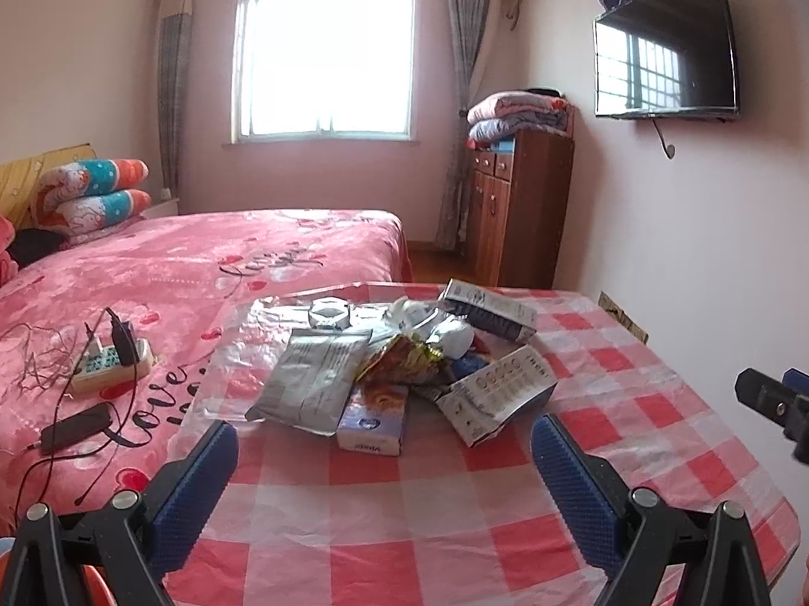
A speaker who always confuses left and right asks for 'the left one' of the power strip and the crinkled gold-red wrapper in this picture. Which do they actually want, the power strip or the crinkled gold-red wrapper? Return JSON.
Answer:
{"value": "the crinkled gold-red wrapper"}
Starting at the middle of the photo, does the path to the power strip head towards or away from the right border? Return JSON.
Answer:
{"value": "away from"}
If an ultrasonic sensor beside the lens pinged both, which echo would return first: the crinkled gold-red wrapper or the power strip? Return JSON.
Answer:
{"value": "the crinkled gold-red wrapper"}
